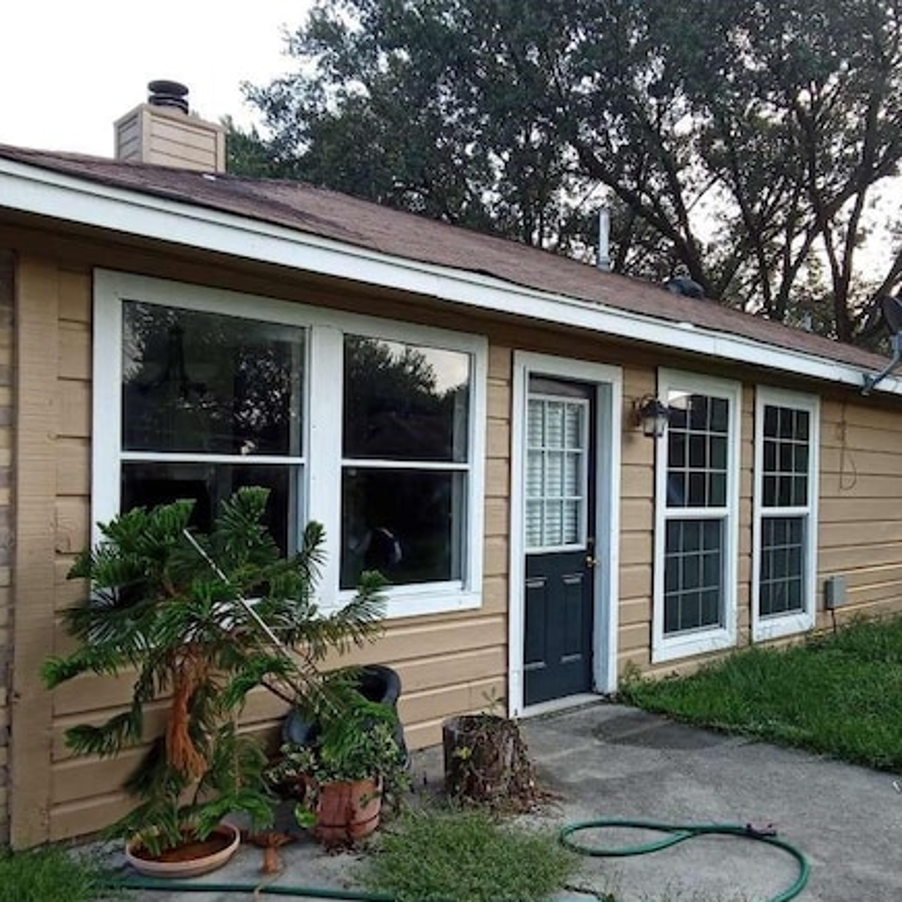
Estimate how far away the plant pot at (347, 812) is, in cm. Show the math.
Edge pixels: (346, 781), (346, 847)
Actual size: about 23.4 cm
Size in pixels = 847 - 781 = 66 px
Focal length: about 890 px
Depth = focal length * actual size / size in pixels = 890 * 23.4 / 66 = 315.5 cm
